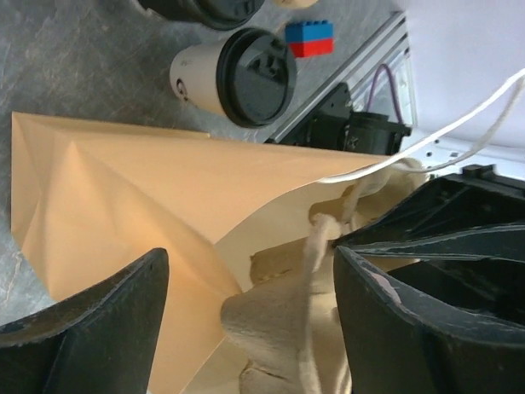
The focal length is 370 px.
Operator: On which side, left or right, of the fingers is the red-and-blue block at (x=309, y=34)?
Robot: Right.
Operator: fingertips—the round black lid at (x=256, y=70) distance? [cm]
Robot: 22.5 cm.
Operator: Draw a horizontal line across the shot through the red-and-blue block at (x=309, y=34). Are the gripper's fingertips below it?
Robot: Yes.
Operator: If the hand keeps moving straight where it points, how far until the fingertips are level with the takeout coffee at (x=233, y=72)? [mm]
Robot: 203 mm.
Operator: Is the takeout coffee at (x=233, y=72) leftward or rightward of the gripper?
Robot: Left.
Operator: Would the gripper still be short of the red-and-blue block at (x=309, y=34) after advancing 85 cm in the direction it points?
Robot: No.
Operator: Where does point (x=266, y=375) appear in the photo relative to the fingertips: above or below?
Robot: Below.
